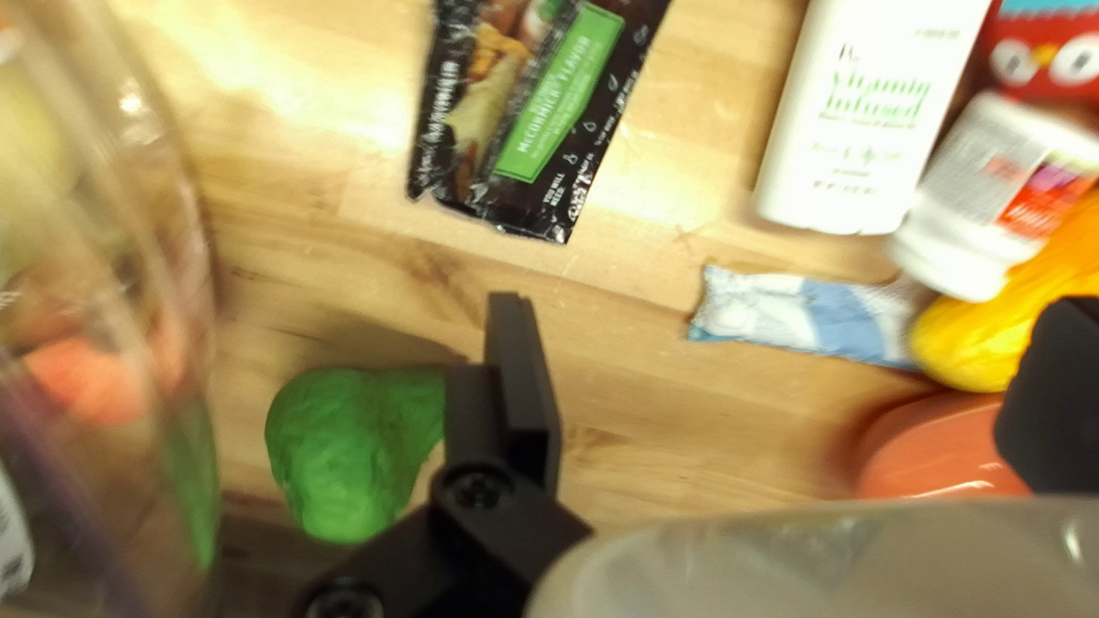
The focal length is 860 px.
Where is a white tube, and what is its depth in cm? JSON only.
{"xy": [886, 64], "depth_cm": 29.1}
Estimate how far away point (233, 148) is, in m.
0.34
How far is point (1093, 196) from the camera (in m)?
0.32
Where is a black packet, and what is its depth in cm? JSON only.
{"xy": [545, 96], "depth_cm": 31.7}
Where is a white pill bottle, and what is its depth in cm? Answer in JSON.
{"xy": [1000, 195], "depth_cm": 29.9}
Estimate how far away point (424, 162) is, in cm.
32.7
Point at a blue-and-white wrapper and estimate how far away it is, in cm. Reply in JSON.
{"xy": [804, 315], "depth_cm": 36.2}
